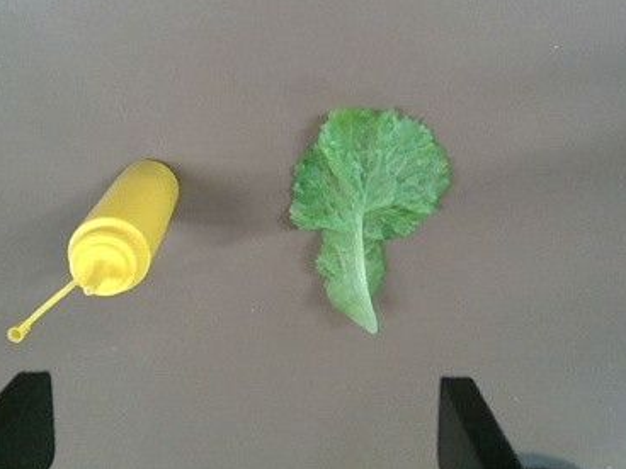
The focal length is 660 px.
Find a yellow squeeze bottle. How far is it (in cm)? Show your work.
Pixel: (123, 230)
Opposite edges: (70, 240), (137, 284)
Size in pixels = sqrt((137 - 70)^2 + (284 - 240)^2) = 80 px
Actual size ≈ 4.5 cm
Distance from the camera = focal length * actual size / size in pixels = 660 * 4.5 / 80 = 37.1 cm
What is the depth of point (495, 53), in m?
0.50
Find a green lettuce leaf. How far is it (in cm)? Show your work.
Pixel: (366, 201)
Opposite edges: (321, 279), (401, 115)
Size in pixels = sqrt((401 - 321)^2 + (279 - 115)^2) = 182 px
Actual size ≈ 14.2 cm
Distance from the camera = focal length * actual size / size in pixels = 660 * 14.2 / 182 = 51.5 cm
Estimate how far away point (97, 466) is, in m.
0.58
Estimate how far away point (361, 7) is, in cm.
48.5
